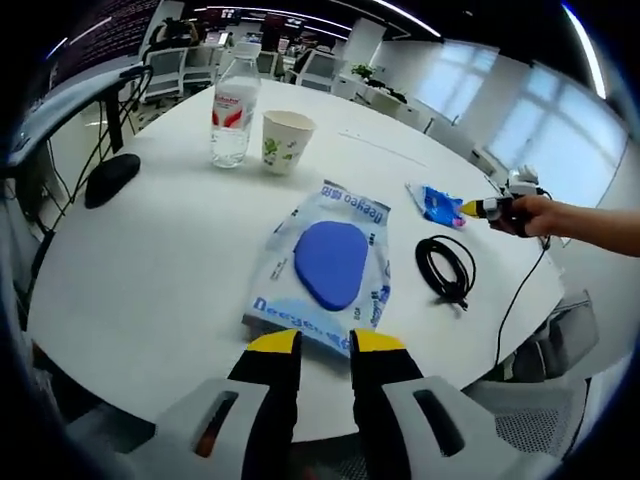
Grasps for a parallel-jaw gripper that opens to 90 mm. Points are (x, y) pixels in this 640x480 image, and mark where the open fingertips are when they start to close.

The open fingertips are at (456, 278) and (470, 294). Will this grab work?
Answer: Yes

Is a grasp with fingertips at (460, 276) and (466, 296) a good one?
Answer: No

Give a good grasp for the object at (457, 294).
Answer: [[449, 264], [475, 296]]

